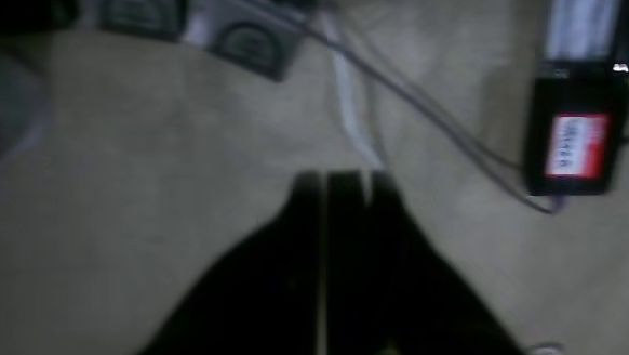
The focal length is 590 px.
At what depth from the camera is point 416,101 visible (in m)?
0.596

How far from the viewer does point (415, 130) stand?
61.9cm

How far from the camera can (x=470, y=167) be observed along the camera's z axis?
2.078 ft

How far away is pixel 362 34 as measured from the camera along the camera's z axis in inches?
22.39
